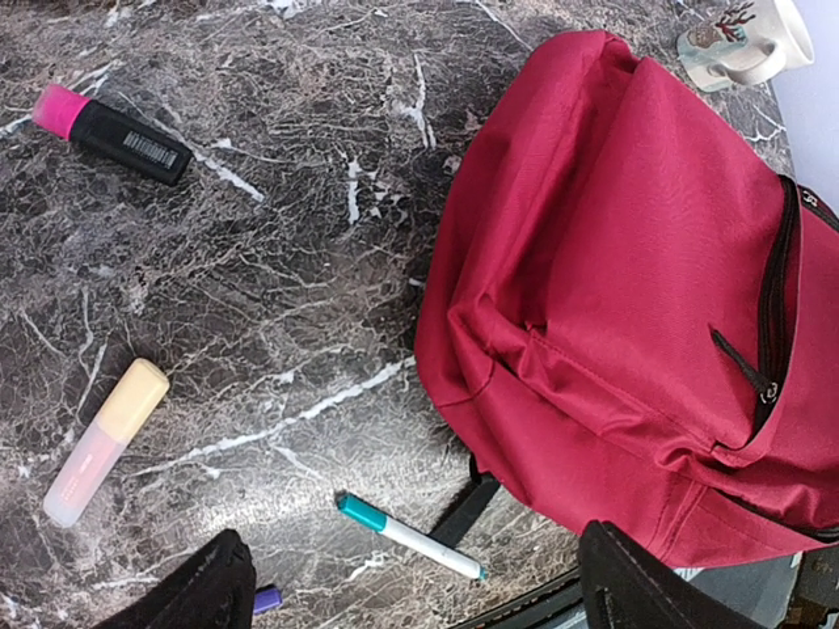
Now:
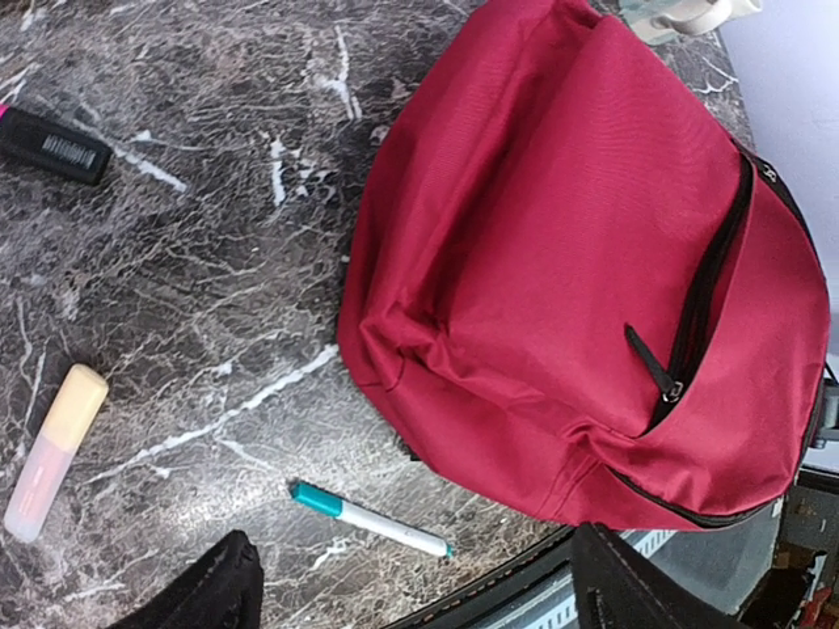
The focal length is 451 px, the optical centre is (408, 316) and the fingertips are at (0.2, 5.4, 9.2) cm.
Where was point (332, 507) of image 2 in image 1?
[375, 522]
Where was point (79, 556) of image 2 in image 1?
[115, 546]
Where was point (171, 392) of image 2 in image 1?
[230, 395]
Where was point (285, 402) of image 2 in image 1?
[342, 415]
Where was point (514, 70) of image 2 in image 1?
[578, 98]
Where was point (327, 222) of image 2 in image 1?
[397, 244]
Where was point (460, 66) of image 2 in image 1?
[537, 88]
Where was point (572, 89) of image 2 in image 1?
[626, 118]
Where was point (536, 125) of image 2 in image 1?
[599, 149]
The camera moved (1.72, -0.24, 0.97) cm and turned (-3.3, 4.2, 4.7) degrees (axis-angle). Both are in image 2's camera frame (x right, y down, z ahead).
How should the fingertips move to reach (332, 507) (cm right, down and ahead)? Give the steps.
Match in image 1: (375, 522)
Lens distortion: too large to triangulate
Depth by eye ≈ 25.0 cm
Right of the camera ≈ -4.5 cm
Down from the camera ≈ 11.4 cm
From the fingertips = (right, down, depth) - fingertips = (-4.5, 11.4, 25.0) - (0.2, 5.4, 9.2) = (-4.7, 6.0, 15.8) cm
Would the fingertips close on that exact spot? no
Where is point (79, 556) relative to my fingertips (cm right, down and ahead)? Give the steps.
Match in image 1: (115, 546)
Lens distortion: too large to triangulate
Depth by eye ≈ 19.3 cm
Right of the camera ≈ -19.8 cm
Down from the camera ≈ 14.4 cm
From the fingertips = (right, down, depth) - fingertips = (-19.8, 14.4, 19.3) - (0.2, 5.4, 9.2) = (-20.0, 9.0, 10.1) cm
Would the fingertips close on that exact spot? no
